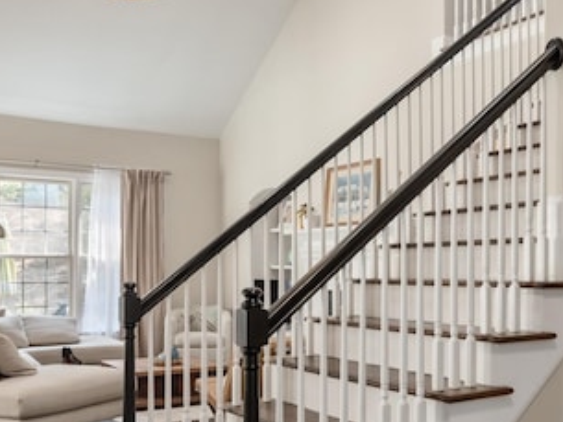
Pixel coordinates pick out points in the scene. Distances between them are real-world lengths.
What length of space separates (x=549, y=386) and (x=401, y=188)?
1.03 metres

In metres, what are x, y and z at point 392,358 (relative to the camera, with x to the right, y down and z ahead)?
(0.48, 0.64, 3.03)

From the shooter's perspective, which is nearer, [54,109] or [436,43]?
[436,43]

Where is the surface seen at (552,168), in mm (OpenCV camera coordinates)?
(1123, -171, 2939)

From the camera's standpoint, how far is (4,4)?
677cm

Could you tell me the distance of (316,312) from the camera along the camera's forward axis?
390 cm

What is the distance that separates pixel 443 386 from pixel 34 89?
21.1 ft

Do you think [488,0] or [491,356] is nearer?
[491,356]

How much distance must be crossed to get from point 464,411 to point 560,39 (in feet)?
5.17

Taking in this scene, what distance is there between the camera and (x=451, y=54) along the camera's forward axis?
3.65 metres

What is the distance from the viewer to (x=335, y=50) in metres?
7.07

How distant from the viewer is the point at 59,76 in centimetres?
769

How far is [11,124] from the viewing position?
8127 mm

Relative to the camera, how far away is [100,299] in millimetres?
8335

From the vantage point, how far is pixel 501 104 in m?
2.79

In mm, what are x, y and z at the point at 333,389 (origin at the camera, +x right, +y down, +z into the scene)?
(218, 754, 2927)

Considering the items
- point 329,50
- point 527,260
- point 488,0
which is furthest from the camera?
point 329,50

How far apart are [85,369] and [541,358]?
11.6ft

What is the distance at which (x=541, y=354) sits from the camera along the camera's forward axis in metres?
2.71

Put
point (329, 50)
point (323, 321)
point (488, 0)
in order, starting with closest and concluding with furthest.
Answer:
point (323, 321) < point (488, 0) < point (329, 50)

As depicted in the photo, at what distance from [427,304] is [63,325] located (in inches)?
207

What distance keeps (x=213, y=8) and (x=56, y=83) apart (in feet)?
6.09

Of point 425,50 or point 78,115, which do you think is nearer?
point 425,50
